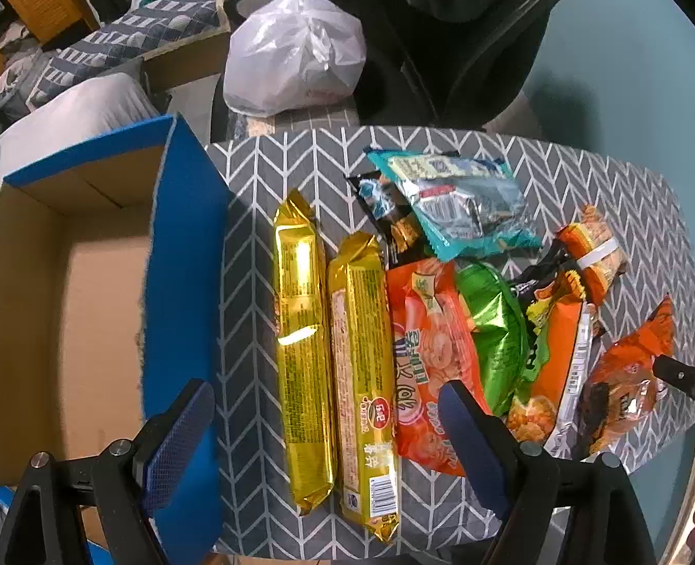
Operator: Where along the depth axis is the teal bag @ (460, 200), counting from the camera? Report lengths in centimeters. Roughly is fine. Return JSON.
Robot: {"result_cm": 21}
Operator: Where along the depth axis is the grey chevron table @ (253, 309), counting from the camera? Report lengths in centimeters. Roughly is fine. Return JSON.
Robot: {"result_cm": 23}
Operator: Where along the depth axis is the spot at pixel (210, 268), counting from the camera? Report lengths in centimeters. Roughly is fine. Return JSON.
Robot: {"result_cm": 21}
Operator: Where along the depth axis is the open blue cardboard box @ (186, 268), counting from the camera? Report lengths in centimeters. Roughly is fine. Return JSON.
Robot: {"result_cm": 17}
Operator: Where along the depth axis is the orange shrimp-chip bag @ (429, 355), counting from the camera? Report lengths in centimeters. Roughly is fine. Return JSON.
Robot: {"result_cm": 17}
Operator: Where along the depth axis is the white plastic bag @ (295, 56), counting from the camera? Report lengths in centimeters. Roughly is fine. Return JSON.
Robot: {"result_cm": 41}
